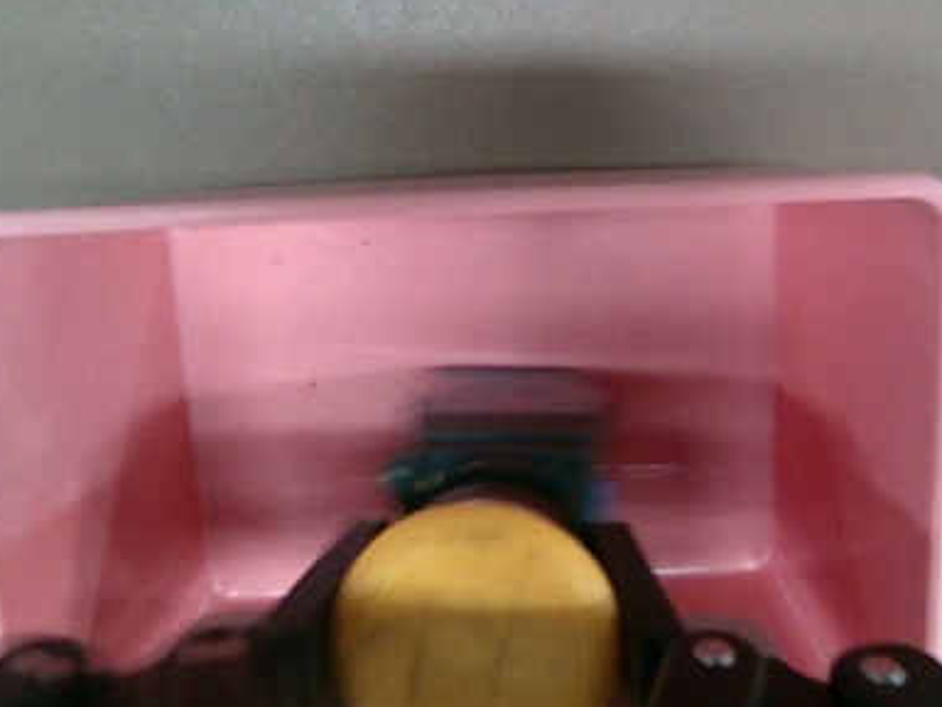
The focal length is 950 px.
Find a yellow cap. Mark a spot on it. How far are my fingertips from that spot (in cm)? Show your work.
Where the fingertips would meet: at (495, 575), depth ≈ 16.4 cm
Yellow cap: at (479, 637), depth ≈ 12.3 cm
Ahead = object depth - fingertip depth = 12.3 - 16.4 = -4.1 cm
Right of the fingertips ≈ 0.1 cm
Down from the fingertips ≈ -0.7 cm
Total distance = √(ahead² + right² + down²) = √((-4.1)² + 0.1² + (-0.7)²) = 4.2 cm
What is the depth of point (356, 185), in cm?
18.5
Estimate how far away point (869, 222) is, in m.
0.160
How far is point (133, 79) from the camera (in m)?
0.190
